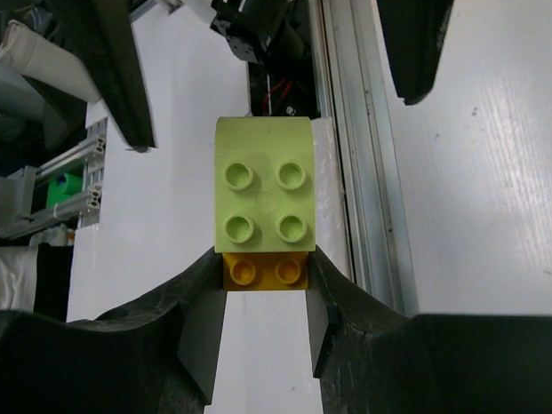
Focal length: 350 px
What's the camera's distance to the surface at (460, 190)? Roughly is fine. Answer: The depth is 34 cm.
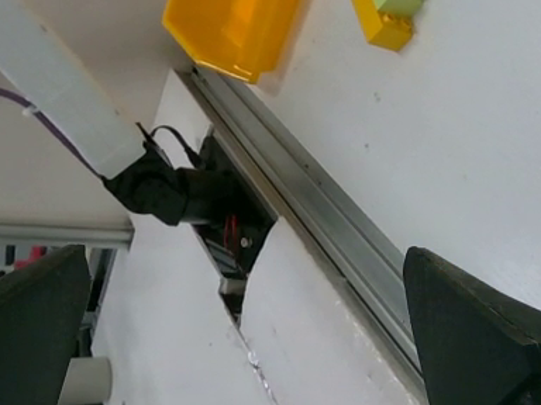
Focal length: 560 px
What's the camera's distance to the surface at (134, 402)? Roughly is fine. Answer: The depth is 87 cm.
